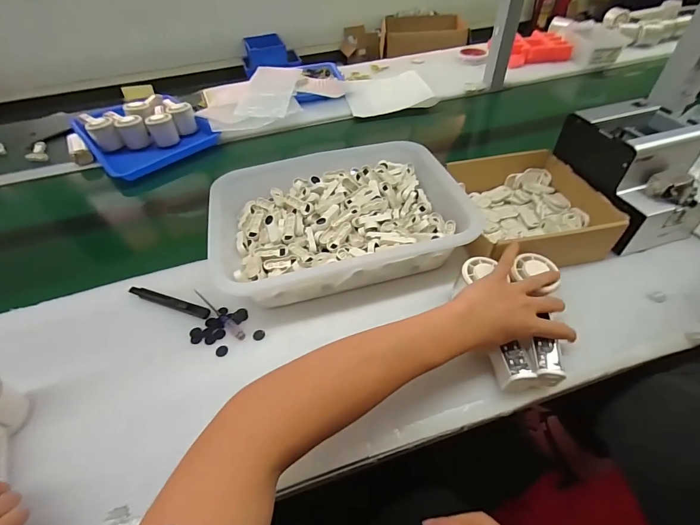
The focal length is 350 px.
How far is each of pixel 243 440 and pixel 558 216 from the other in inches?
20.46

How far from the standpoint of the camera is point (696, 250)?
505 millimetres

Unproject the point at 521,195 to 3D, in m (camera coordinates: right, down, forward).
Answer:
(0.291, -0.114, 0.593)

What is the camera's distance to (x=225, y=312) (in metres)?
0.477

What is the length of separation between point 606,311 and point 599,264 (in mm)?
89

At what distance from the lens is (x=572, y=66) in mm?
988

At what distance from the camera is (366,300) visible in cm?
48.3

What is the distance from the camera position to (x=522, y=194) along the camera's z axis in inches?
23.33

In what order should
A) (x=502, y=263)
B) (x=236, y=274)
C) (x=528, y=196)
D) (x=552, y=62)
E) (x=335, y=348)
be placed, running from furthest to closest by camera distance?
1. (x=552, y=62)
2. (x=528, y=196)
3. (x=236, y=274)
4. (x=502, y=263)
5. (x=335, y=348)

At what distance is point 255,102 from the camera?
85.9 cm

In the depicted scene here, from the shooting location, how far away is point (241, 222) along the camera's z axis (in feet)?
1.768

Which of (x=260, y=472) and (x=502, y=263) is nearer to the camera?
(x=260, y=472)

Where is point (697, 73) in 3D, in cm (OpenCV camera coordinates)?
(51.9, -28.3, 52.4)

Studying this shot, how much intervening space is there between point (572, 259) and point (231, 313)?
1.561ft

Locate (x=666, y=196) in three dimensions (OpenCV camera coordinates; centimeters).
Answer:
(42.3, -8.9, 46.8)

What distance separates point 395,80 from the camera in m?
0.944

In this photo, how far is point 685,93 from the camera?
546 mm

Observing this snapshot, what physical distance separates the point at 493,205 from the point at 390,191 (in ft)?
0.590

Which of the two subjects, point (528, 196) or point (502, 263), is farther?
point (528, 196)

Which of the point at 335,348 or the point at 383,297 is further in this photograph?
the point at 383,297

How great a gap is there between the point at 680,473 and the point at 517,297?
256 millimetres

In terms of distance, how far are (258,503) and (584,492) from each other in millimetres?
704

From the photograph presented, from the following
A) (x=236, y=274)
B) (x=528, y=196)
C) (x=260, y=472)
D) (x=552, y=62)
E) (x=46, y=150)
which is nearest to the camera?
(x=260, y=472)
